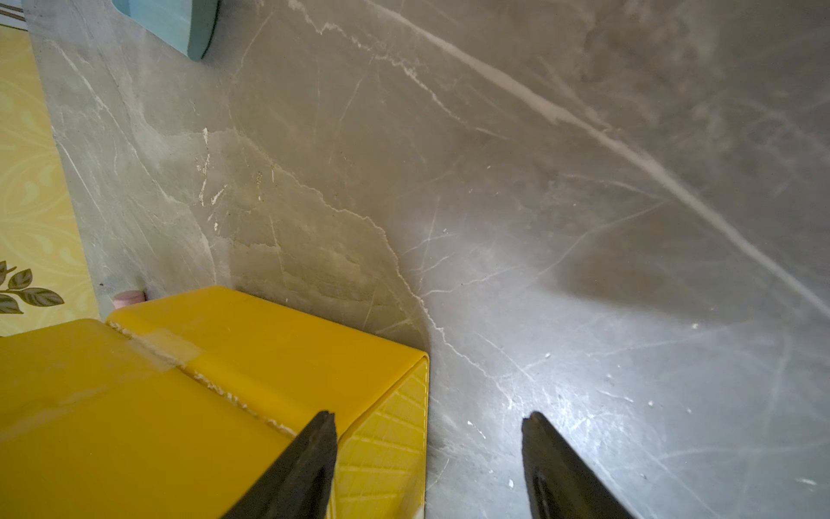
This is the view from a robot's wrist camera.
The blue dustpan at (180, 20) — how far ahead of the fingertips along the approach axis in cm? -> 20.1 cm
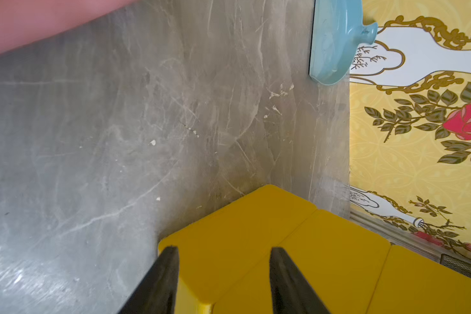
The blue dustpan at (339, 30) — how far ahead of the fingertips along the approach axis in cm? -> 34.1 cm
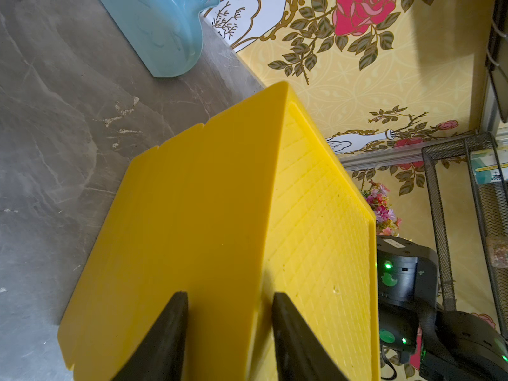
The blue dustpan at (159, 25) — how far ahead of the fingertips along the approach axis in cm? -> 32.1 cm
